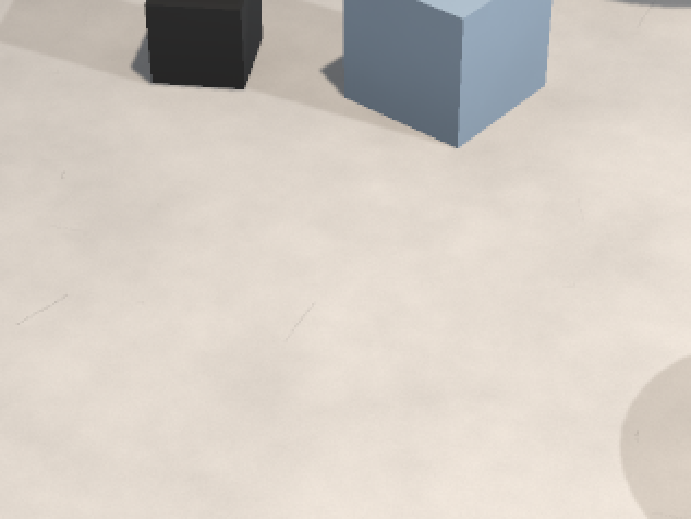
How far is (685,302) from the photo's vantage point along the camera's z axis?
60.1 cm

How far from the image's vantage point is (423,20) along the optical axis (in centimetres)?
65.3

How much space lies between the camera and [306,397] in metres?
0.56

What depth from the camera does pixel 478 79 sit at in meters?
0.67

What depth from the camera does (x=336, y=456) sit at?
0.54m

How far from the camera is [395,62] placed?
2.213ft

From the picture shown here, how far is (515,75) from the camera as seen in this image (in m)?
0.69
